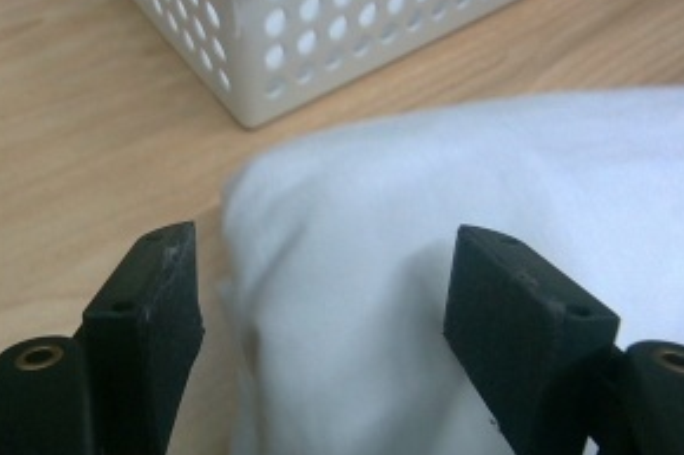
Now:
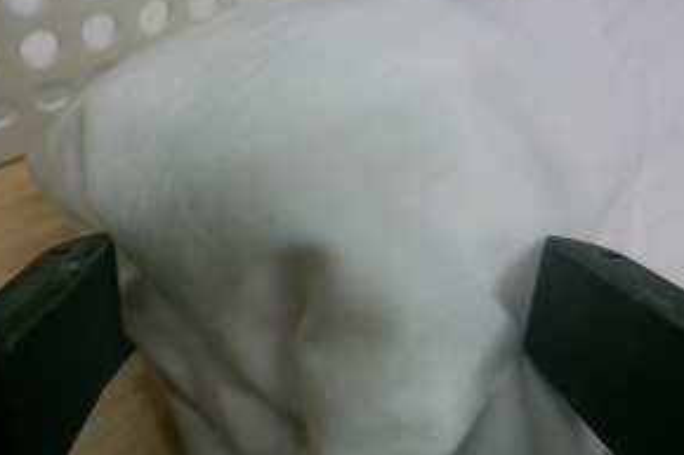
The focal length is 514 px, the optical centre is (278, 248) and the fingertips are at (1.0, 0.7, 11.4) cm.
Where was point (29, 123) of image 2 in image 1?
[288, 93]
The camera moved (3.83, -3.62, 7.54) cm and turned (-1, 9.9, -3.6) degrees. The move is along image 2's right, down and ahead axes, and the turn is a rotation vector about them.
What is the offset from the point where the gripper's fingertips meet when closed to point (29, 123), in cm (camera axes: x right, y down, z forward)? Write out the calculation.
Match in image 1: (288, 93)
Lens distortion: small
With the camera's turn undone = (288, 93) rotated by (1, -9.9, 3.6) degrees = (209, 80)
Shift in x = 209 - 29 = 180 px
Pixels from centre = 209 - 278 = -69 px
Depth = (focal length * move right - pixels from centre * move ahead) / shift = (514 * 3.83 - (-69) * 7.54) / 180 = (1968.62 - (-520.26)) / 180 = 2488.88 / 180 = 13.8 cm
Right of the camera = (x - centre x) * depth / focal length = (29 - 278) * 13.8 / 514 = -6.7 cm
Down from the camera = (y - centre y) * depth / focal length = (123 - 248) * 13.8 / 514 = -3.4 cm
Offset = (right, down, depth) - fingertips = (-6.7, -3.4, 13.8) - (1.0, 0.7, 11.4) = (-7.7, -4.1, 2.4) cm
Would the fingertips close on that exact spot? no
